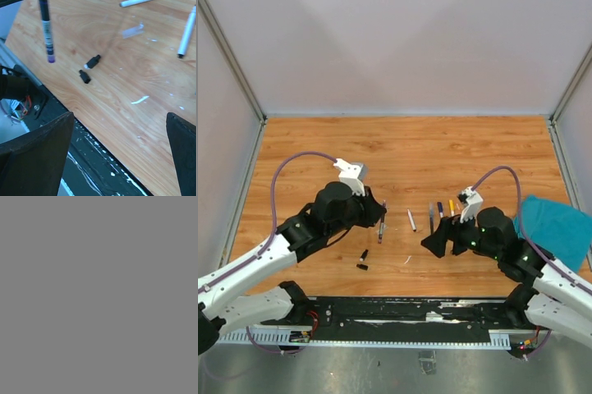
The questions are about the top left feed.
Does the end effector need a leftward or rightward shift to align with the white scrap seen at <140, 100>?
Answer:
right
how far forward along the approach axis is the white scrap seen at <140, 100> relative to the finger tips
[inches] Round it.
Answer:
4
